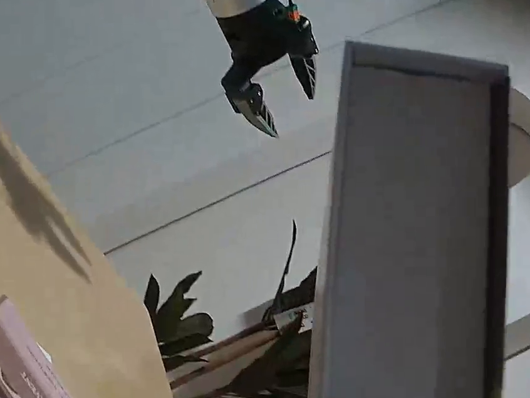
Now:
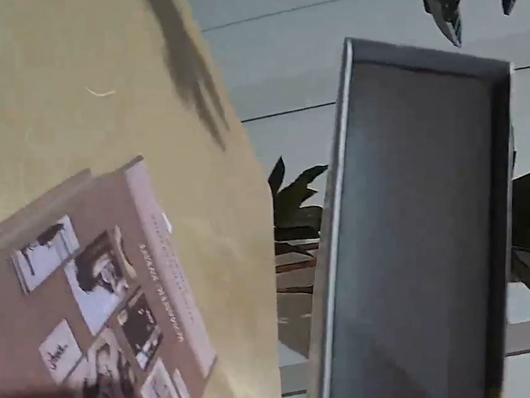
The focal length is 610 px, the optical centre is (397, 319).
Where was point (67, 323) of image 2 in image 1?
out of view
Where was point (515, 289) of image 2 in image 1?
hidden
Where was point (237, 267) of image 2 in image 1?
[128, 383]
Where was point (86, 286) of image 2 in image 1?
out of view
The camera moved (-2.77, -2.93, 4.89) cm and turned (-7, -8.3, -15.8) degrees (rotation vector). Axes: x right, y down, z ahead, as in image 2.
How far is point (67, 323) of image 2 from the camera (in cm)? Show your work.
In image 1: out of view, so can't triangulate
Estimated depth ~ 29.1 cm
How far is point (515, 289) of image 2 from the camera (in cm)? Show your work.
In image 1: hidden, so can't triangulate
Estimated depth ~ 179.1 cm
